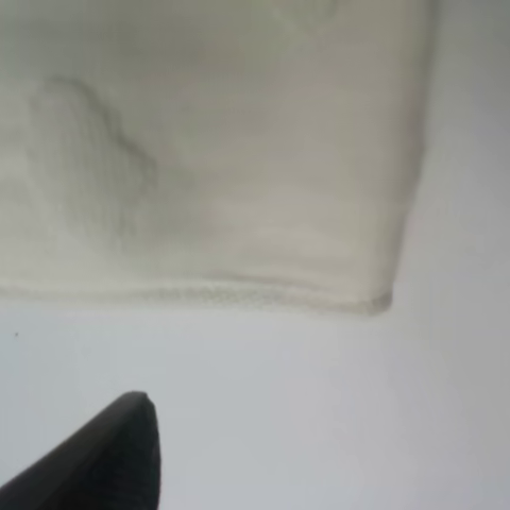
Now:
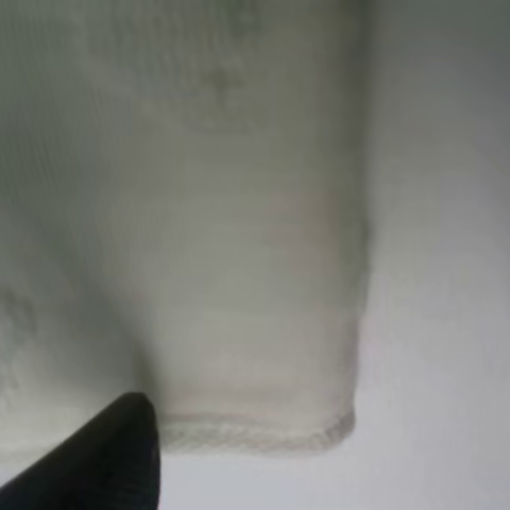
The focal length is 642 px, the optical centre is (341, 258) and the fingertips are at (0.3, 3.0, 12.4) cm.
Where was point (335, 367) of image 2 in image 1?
[383, 247]
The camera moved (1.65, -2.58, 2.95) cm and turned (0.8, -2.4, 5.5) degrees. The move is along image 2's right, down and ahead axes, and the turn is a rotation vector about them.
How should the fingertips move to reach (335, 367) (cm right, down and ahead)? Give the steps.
Match in image 1: (383, 247)
Lens distortion: small
With the camera's turn undone = (383, 247) rotated by (-0.8, 2.4, -5.5) degrees = (409, 251)
Parallax in y = 251 - 367 = -116 px
Pixels from centre = 251 - 258 = -7 px
Depth = (focal length × move down - pixels from centre × move ahead) / parallax = (642 × (-2.58) - (-7) × 2.95) / (-116) = (-1656.36 - (-20.65)) / (-116) = -1635.71 / (-116) = 14.1 cm
Right of the camera = (x - centre x) × depth / focal length = (335 - 341) × 14.1 / 642 = -0.1 cm
Down from the camera = (y - centre y) × depth / focal length = (367 - 258) × 14.1 / 642 = 2.4 cm
From the fingertips = (right, down, depth) - fingertips = (-0.1, 2.4, 14.1) - (0.3, 3.0, 12.4) = (-0.4, -0.6, 1.7) cm
Between the fingers? no
